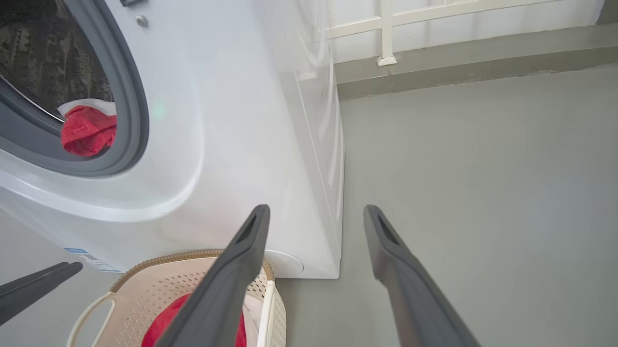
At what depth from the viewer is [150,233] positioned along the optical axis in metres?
0.39

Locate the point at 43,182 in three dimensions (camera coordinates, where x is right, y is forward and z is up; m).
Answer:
(-0.423, 0.359, 0.014)

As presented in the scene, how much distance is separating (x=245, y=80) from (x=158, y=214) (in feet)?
0.87

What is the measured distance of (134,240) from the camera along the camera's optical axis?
0.42m

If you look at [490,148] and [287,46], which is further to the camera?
[490,148]

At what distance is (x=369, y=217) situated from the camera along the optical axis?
102mm

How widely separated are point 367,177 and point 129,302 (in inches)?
22.83

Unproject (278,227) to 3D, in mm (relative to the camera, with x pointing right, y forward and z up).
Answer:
(-43, 332, -49)

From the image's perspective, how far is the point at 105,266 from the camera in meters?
0.54

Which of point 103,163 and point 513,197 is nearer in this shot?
point 103,163

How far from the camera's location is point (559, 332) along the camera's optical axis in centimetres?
32.9

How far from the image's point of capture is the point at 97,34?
191 mm

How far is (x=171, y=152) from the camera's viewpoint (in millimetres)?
281

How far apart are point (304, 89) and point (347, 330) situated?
0.38m

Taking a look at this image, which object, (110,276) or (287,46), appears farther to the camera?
(110,276)

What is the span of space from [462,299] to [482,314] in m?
0.03

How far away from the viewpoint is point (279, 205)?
29.7 cm

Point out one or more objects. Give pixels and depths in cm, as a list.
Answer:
- grey seal (137,96): 23.5 cm
- white washing machine (217,144): 23.8 cm
